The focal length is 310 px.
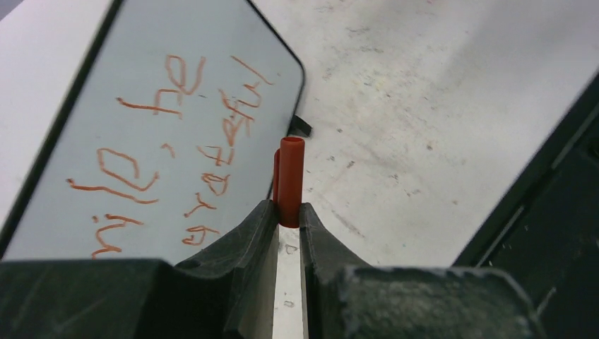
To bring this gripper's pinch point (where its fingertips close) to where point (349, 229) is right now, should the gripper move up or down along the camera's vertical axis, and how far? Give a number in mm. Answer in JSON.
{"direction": "down", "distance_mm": 48}

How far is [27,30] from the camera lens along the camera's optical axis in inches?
17.76

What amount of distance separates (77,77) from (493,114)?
416 mm

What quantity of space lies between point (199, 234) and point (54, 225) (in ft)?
0.363

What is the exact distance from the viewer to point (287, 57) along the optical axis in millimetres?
339

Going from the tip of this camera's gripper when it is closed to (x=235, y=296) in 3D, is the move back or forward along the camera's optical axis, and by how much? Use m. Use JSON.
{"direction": "back", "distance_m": 0.091}

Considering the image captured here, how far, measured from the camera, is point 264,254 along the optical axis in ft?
0.319

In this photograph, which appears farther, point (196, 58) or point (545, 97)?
point (545, 97)

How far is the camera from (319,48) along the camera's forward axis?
0.406 metres

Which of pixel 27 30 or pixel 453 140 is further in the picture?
pixel 27 30

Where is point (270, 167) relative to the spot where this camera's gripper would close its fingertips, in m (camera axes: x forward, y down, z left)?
(0.192, -0.024, 0.025)

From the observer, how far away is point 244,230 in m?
0.102

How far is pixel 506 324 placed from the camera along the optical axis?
0.030 metres

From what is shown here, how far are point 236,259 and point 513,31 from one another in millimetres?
477

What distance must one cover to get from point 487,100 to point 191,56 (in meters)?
0.344

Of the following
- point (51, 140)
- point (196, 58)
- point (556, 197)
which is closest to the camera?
point (51, 140)

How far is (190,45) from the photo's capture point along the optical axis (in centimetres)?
23.9

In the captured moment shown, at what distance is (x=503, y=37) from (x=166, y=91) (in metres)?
0.415

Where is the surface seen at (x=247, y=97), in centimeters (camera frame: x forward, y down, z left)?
(29.7, -7.4, 4.9)

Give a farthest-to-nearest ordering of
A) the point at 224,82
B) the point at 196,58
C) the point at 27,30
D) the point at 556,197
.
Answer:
1. the point at 27,30
2. the point at 556,197
3. the point at 224,82
4. the point at 196,58

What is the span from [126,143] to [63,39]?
0.369 m

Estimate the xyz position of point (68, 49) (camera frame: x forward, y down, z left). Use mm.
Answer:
(437, -180, 332)

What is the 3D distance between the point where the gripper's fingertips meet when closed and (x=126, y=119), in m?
0.136

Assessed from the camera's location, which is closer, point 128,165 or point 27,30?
point 128,165

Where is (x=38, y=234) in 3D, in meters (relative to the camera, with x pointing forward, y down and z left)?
(0.175, 0.036, 0.150)

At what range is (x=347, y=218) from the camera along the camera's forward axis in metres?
0.354

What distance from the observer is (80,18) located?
1.470 ft
